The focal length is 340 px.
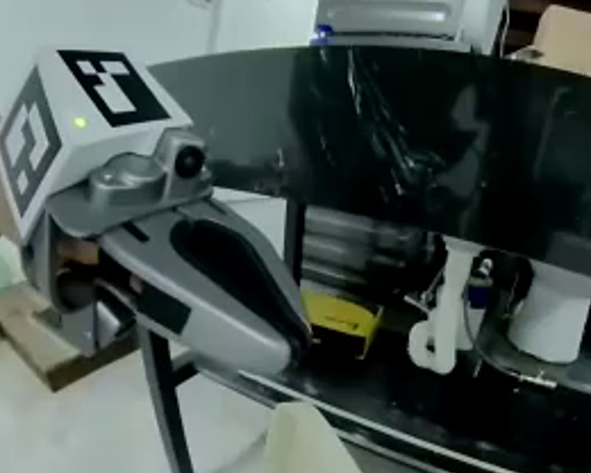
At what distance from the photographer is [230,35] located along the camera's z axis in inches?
104.36

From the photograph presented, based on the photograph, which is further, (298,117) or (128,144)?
(298,117)

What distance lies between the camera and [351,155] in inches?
12.57

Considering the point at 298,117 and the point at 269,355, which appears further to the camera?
the point at 298,117

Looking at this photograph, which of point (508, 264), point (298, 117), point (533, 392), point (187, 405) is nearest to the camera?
point (298, 117)

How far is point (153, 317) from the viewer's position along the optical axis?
0.154 metres

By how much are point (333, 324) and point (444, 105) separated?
1.869ft

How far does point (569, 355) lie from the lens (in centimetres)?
78.6

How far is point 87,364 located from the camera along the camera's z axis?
3.770ft

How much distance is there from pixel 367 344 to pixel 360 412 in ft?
0.678

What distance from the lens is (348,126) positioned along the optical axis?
0.316m

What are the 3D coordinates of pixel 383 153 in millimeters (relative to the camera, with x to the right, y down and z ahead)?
(74, -75, 301)

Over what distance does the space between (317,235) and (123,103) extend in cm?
108.7

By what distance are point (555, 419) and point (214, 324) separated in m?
0.700

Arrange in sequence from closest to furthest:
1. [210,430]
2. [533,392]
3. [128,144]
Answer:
[128,144] → [533,392] → [210,430]

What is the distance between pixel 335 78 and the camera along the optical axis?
317 mm

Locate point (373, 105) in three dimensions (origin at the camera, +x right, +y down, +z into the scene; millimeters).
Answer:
(64, -116, 300)

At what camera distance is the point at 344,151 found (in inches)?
12.69

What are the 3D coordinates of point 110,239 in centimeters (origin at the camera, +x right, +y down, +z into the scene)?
(-8.1, -0.1, 15.1)

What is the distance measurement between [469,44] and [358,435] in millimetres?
1080

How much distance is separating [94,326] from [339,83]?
272 mm

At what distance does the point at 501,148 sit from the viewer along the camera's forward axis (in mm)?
243

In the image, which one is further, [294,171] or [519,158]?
[294,171]
